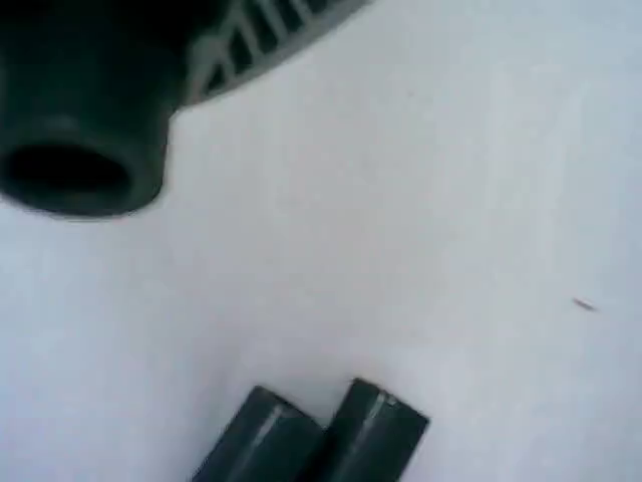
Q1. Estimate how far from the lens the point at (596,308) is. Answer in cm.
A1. 19.9 centimeters

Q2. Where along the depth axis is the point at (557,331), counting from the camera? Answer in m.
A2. 0.200 meters

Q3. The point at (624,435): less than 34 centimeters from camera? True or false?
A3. true

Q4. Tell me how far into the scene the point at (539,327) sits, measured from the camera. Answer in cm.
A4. 20.1 centimeters

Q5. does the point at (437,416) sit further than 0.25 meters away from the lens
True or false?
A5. false

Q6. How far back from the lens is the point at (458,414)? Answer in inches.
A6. 7.9 inches

